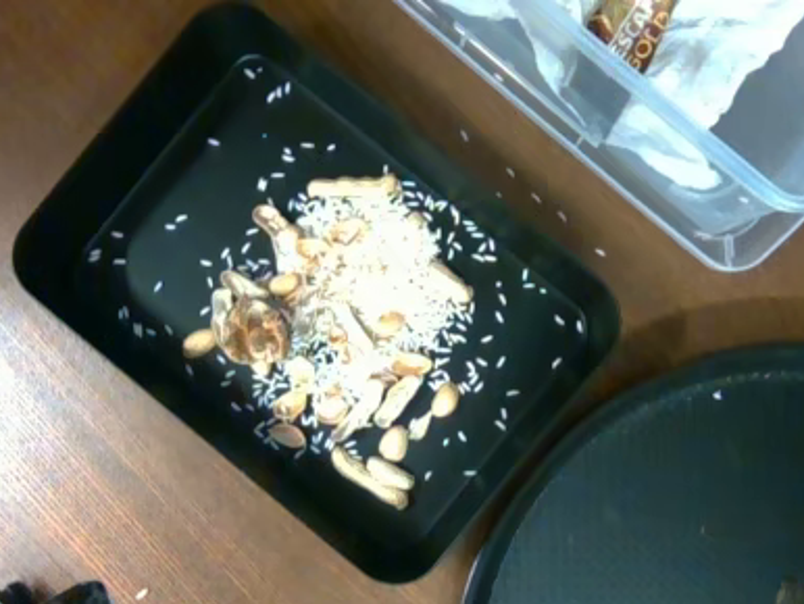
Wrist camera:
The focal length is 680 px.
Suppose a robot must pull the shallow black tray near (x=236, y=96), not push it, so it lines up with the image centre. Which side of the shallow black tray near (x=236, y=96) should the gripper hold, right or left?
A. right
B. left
A
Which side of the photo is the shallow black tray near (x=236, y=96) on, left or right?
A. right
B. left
B
